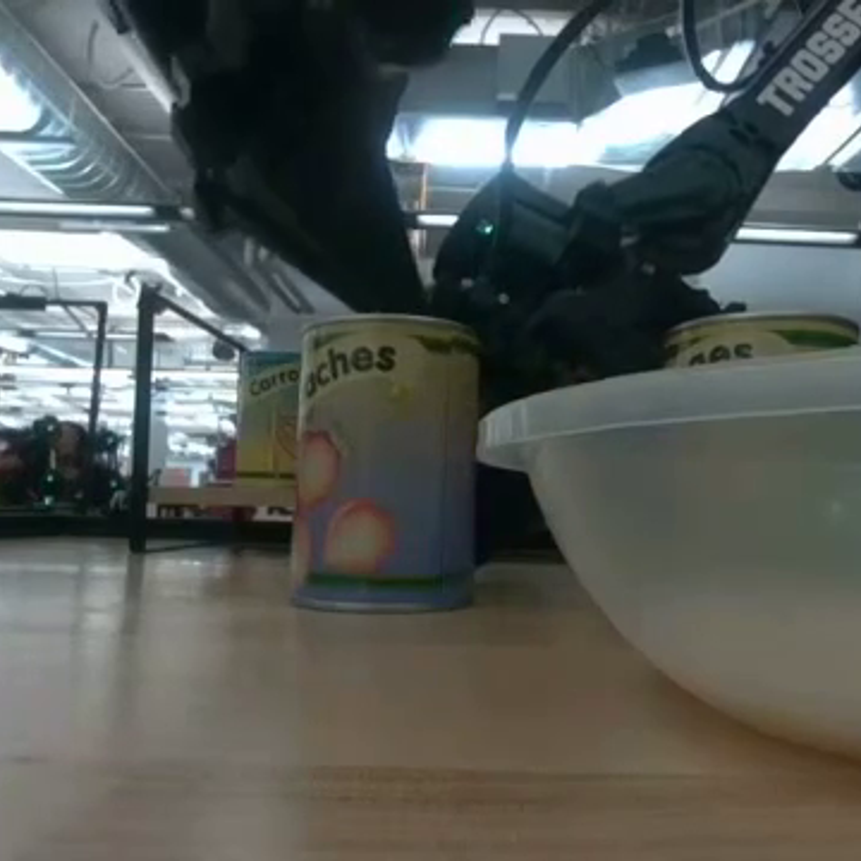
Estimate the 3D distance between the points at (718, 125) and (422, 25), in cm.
18.8
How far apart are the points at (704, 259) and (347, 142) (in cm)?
24.1
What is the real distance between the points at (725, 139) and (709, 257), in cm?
6.1
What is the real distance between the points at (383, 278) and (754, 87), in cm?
26.5
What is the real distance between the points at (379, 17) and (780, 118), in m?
0.238
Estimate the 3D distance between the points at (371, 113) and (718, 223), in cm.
21.5
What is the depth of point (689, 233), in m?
0.403
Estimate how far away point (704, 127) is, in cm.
40.3
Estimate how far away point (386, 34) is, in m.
0.283
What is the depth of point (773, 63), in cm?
41.3
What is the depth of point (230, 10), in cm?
17.2
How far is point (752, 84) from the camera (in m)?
0.413
